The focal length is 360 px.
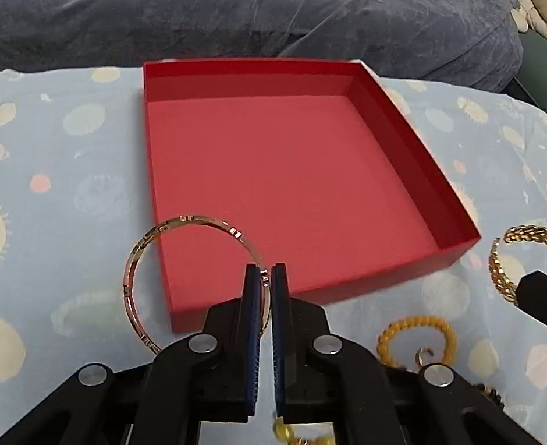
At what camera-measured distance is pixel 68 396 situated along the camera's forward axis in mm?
62

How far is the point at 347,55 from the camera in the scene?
86.2 cm

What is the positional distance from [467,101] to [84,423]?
0.598 meters

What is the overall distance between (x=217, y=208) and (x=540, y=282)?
0.755 feet

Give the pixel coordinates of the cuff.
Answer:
(507, 262)

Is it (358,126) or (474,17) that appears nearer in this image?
(358,126)

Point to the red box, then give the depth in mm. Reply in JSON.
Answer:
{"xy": [416, 146], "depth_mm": 317}

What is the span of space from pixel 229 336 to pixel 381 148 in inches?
12.72

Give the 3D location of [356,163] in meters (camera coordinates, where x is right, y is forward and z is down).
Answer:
(0.082, 0.345, -0.058)

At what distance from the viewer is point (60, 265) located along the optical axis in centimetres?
22.6

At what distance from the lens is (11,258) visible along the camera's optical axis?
216 mm

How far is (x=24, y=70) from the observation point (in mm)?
655

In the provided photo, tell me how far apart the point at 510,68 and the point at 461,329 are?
1.166 meters

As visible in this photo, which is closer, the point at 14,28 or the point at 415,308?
the point at 415,308

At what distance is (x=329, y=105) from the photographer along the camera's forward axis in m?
0.389

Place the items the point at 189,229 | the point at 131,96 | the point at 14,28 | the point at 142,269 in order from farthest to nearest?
the point at 14,28
the point at 131,96
the point at 189,229
the point at 142,269

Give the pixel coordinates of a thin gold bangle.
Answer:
[128,286]

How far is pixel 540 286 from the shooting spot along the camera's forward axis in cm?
11.9

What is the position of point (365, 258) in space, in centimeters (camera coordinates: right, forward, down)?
(7.5, 28.5, 3.1)

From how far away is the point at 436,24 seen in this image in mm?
854
